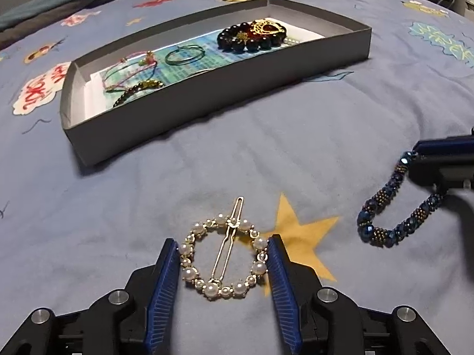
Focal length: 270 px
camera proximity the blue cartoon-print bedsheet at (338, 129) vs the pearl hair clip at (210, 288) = the pearl hair clip
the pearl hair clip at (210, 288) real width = 1.5in
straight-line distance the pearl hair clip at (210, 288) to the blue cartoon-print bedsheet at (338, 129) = 5.0in
